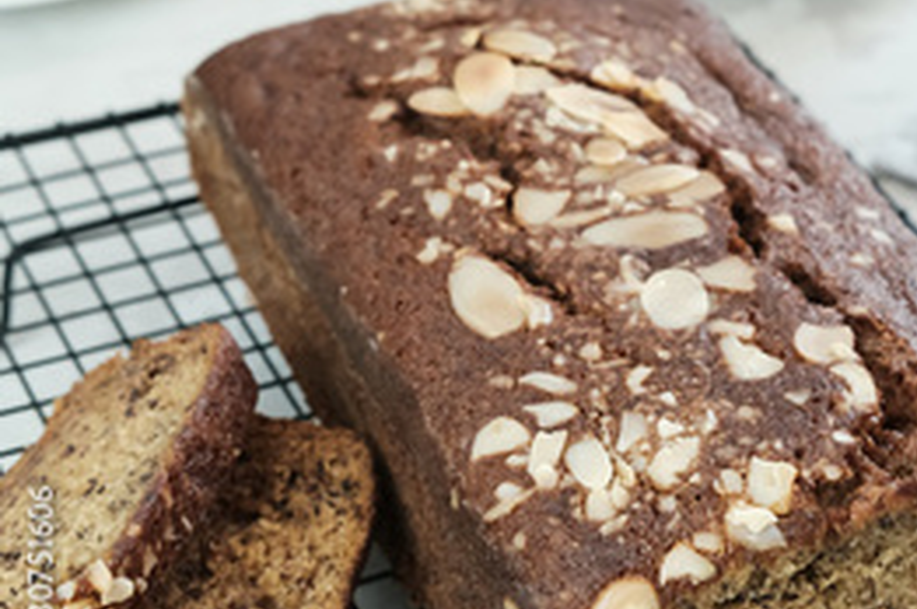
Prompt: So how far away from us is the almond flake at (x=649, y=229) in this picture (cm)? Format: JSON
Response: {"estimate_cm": 69.8}

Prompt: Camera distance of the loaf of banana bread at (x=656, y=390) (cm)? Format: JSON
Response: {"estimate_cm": 66.5}

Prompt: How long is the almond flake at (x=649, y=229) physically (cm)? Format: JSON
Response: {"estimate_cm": 2.6}

